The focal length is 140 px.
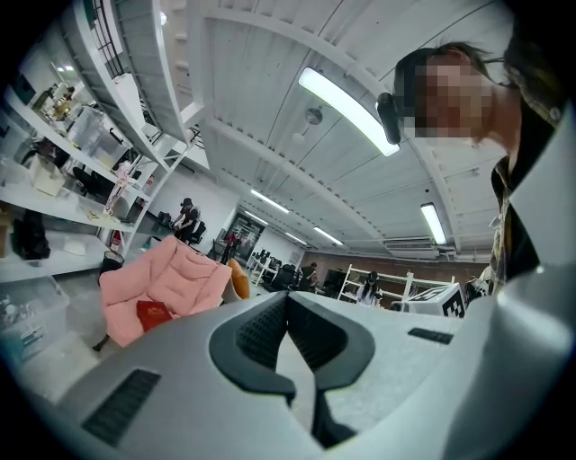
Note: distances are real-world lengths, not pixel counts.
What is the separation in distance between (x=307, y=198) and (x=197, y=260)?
10.092ft

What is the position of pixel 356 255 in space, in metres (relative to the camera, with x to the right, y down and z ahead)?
(2.632, 1.015, 4.766)

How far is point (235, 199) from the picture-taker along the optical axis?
200.89 inches

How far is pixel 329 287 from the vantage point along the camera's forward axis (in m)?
4.602

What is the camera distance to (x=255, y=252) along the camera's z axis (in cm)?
497.2

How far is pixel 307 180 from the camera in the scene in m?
2.701

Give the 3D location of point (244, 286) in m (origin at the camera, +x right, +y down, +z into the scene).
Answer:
(-0.409, 0.550, 1.214)

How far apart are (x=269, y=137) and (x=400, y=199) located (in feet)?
8.679

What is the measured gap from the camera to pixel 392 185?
190.1cm

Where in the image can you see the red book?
(154, 313)

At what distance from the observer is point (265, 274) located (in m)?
4.604

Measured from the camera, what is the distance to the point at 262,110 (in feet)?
5.512

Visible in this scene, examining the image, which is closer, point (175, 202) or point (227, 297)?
point (227, 297)

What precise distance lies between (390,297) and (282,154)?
14.325 feet

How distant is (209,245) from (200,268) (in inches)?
169.77

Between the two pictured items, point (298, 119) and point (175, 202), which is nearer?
point (298, 119)

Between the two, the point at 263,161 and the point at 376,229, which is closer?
the point at 263,161

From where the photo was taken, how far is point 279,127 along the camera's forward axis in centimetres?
187.5
